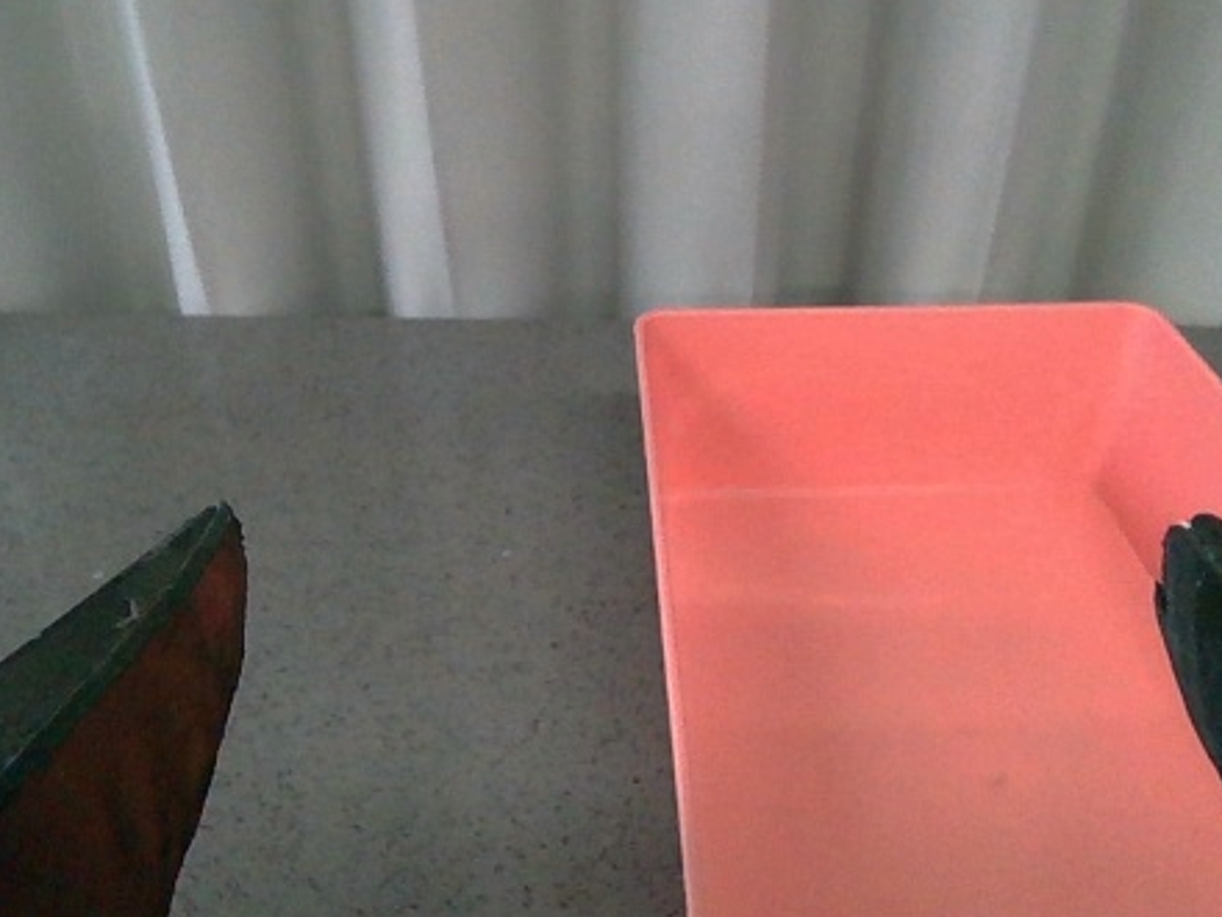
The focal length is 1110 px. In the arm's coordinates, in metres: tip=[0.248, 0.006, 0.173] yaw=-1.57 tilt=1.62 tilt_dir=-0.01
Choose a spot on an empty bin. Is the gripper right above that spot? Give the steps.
Empty bin: pixel (956, 648)
Where the gripper would land: below the image
Offset right in the image ≈ 0.138 m
Offset up in the image ≈ 0.270 m
Image right, in the arm's axes = (cos(yaw), sin(yaw)) = (cos(-1.57), sin(-1.57)) = (0.001, -1.000)
Image up, in the arm's axes = (-sin(yaw), cos(yaw)) = (1.000, 0.001)
Move = offset right × image right + offset up × image up = 0.138 × (0.001, -1.000) + 0.270 × (1.000, 0.001) = (0.270, -0.138) m
Target = tip + move = (0.248, 0.006) + (0.270, -0.138) = (0.518, -0.132) m
Distance to move = √(0.270² + (-0.138)²) = 0.303 m
Lined up (within 0.02 m)? 0.303 ≥ 0.02, so no
